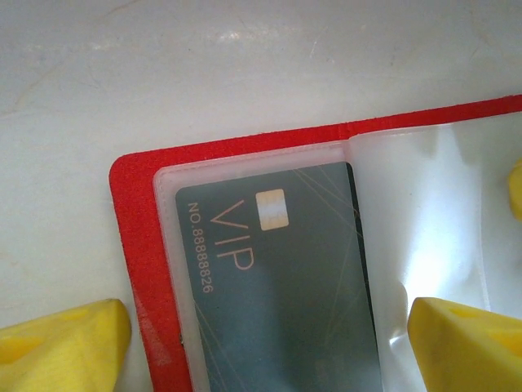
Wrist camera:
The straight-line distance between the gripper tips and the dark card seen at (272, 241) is 0.02 metres.
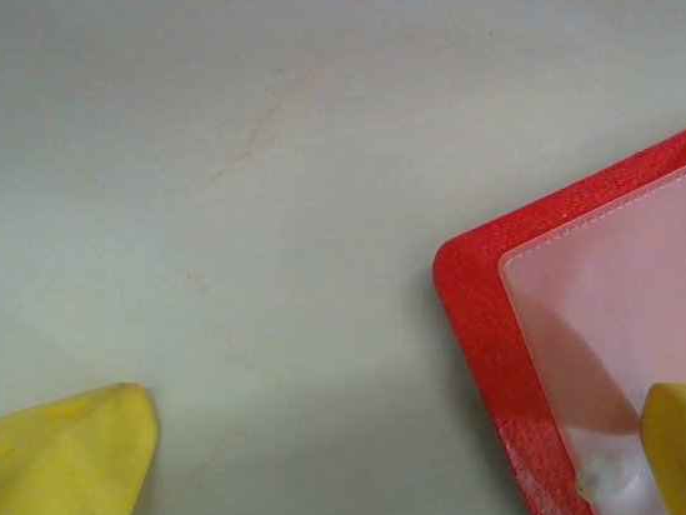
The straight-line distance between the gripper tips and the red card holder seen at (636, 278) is 0.06 metres.
